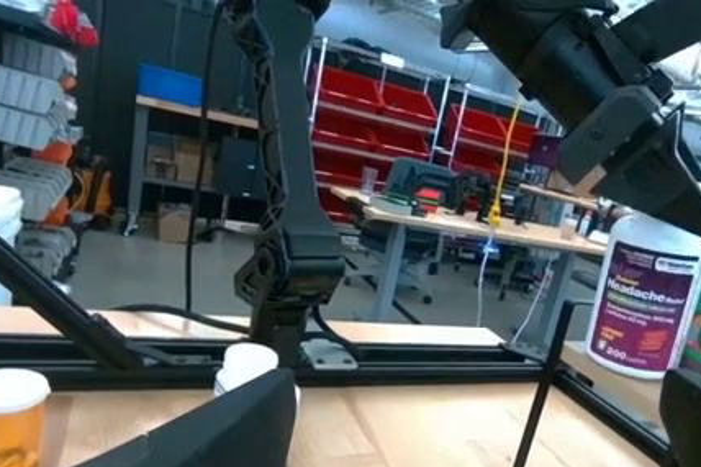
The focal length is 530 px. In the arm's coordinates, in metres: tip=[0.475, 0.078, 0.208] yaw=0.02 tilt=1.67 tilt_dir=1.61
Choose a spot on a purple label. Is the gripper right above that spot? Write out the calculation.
Purple label: pixel (652, 303)
Where the gripper would land: below the picture
Gap right in the picture: about 0.143 m
Gap up in the picture: about 0.231 m
Picture right, in the arm's axes = (cos(yaw), sin(yaw)) = (cos(0.02), sin(0.02)) = (1.000, 0.020)
Picture up, in the arm's axes = (-sin(yaw), cos(yaw)) = (-0.020, 1.000)
Move = gap right * picture right + gap up * picture up = 0.143 * (1.000, 0.020) + 0.231 * (-0.020, 1.000) = (0.138, 0.234) m
Target = tip + move = (0.475, 0.078) + (0.138, 0.234) = (0.613, 0.312) m
Distance to move = sqrt(0.138^2 + 0.234^2) = 0.272 m
Lined up (within 0.02 m)? 0.272 >= 0.02, so no
